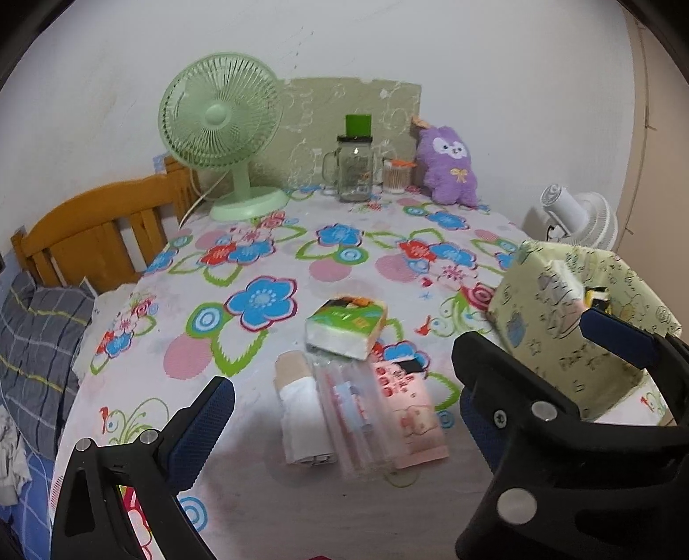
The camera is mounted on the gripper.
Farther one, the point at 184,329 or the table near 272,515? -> The point at 184,329 is farther.
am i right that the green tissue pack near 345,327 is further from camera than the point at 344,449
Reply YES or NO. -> YES
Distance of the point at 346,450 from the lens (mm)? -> About 149 mm.
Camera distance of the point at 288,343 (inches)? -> 9.5 in from the camera.
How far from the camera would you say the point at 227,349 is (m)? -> I'd estimate 0.234 m.
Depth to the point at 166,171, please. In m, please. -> Somewhere near 0.535 m.
